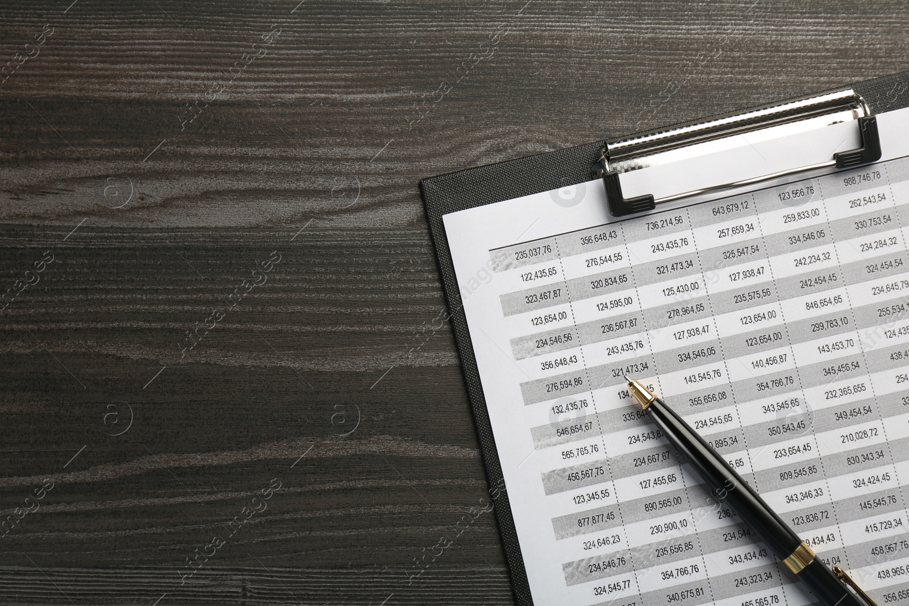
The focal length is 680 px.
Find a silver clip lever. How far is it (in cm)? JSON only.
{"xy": [732, 127], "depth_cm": 28.7}
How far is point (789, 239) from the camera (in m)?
0.285
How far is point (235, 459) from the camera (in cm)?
29.0
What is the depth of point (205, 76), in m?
0.298
